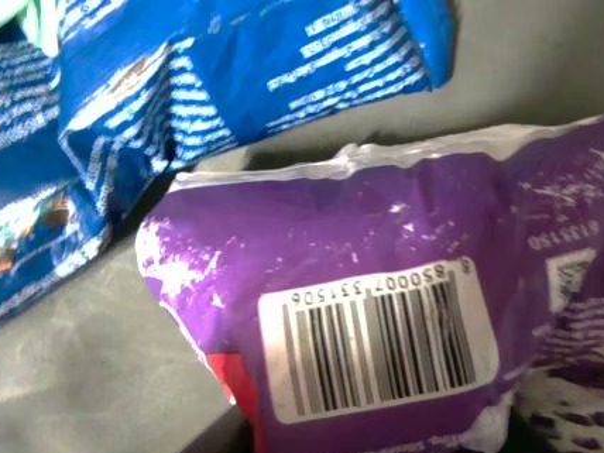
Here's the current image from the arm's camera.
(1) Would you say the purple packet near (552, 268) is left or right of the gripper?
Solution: For the purple packet near (552, 268), it's right.
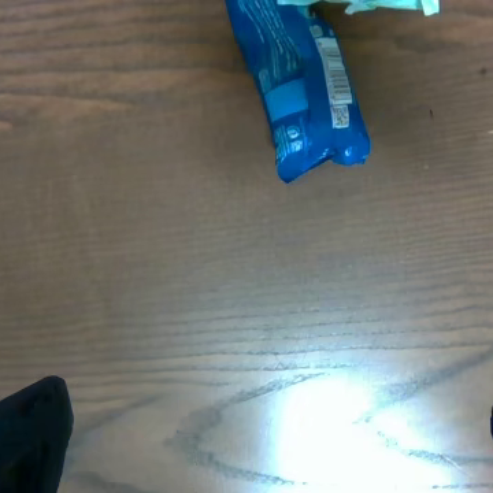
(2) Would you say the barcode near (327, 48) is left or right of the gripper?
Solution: For the barcode near (327, 48), it's right.
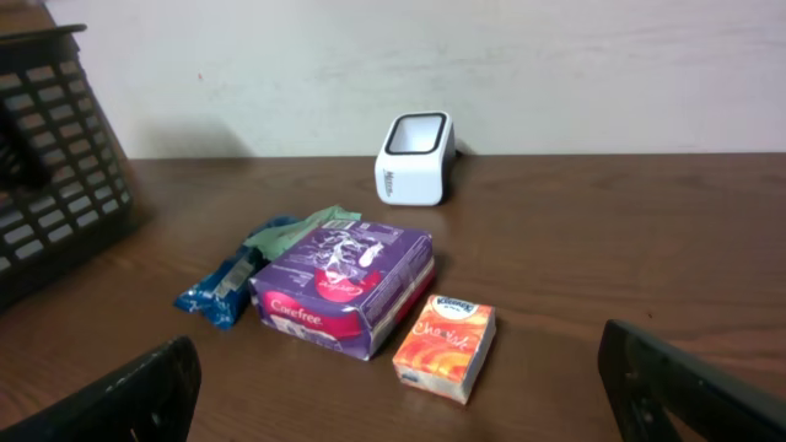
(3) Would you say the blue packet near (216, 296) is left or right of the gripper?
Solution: For the blue packet near (216, 296), it's left.
